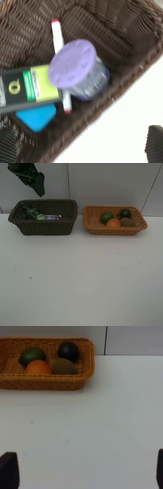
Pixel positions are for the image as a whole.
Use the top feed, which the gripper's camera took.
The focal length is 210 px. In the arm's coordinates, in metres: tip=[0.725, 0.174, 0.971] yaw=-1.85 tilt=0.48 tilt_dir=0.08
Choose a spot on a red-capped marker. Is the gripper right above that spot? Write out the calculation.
Red-capped marker: pixel (58, 44)
Spot straight below the gripper: (94, 114)
Gap right in the image ≈ -0.059 m
Gap up in the image ≈ 0.098 m
Image right, in the arm's axes = (cos(yaw), sin(yaw)) = (cos(-1.85), sin(-1.85)) = (-0.276, -0.961)
Image up, in the arm's axes = (-sin(yaw), cos(yaw)) = (0.961, -0.276)
Move = gap right × image right + gap up × image up = -0.059 × (-0.276, -0.961) + 0.098 × (0.961, -0.276) = (0.110, 0.030) m
New position = tip + move = (0.725, 0.174) + (0.110, 0.030) = (0.835, 0.204) m
Distance to move = √(0.110² + 0.030²) = 0.114 m
Lined up (within 0.02 m)? 0.114 ≥ 0.02, so no
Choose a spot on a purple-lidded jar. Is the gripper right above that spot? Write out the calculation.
Purple-lidded jar: pixel (72, 62)
Spot straight below the gripper: (94, 114)
Gap right in the image ≈ -0.028 m
Gap up in the image ≈ 0.060 m
Image right, in the arm's axes = (cos(yaw), sin(yaw)) = (cos(-1.85), sin(-1.85)) = (-0.276, -0.961)
Image up, in the arm's axes = (-sin(yaw), cos(yaw)) = (0.961, -0.276)
Move = gap right × image right + gap up × image up = -0.028 × (-0.276, -0.961) + 0.060 × (0.961, -0.276) = (0.065, 0.010) m
New position = tip + move = (0.725, 0.174) + (0.065, 0.010) = (0.790, 0.184) m
Distance to move = √(0.065² + 0.010²) = 0.066 m
Lined up (within 0.02 m)? 0.066 ≥ 0.02, so no
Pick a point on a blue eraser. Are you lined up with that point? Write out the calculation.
Blue eraser: pixel (37, 117)
Spot straight below the gripper: (94, 114)
Gap right in the image ≈ -0.091 m
Gap up in the image ≈ -0.013 m
Image right, in the arm's axes = (cos(yaw), sin(yaw)) = (cos(-1.85), sin(-1.85)) = (-0.276, -0.961)
Image up, in the arm's axes = (-sin(yaw), cos(yaw)) = (0.961, -0.276)
Move = gap right × image right + gap up × image up = -0.091 × (-0.276, -0.961) + (-0.013) × (0.961, -0.276) = (0.013, 0.091) m
New position = tip + move = (0.725, 0.174) + (0.013, 0.091) = (0.738, 0.265) m
Distance to move = √(0.013² + 0.091²) = 0.092 m
Lined up (within 0.02 m)? 0.092 ≥ 0.02, so no
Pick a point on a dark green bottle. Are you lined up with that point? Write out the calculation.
Dark green bottle: pixel (21, 89)
Spot straight below the gripper: (94, 114)
Gap right in the image ≈ -0.101 m
Gap up in the image ≈ 0.028 m
Image right, in the arm's axes = (cos(yaw), sin(yaw)) = (cos(-1.85), sin(-1.85)) = (-0.276, -0.961)
Image up, in the arm's axes = (-sin(yaw), cos(yaw)) = (0.961, -0.276)
Move = gap right × image right + gap up × image up = -0.101 × (-0.276, -0.961) + 0.028 × (0.961, -0.276) = (0.055, 0.089) m
New position = tip + move = (0.725, 0.174) + (0.055, 0.089) = (0.780, 0.263) m
Distance to move = √(0.055² + 0.089²) = 0.105 m
Lined up (within 0.02 m)? 0.105 ≥ 0.02, so no
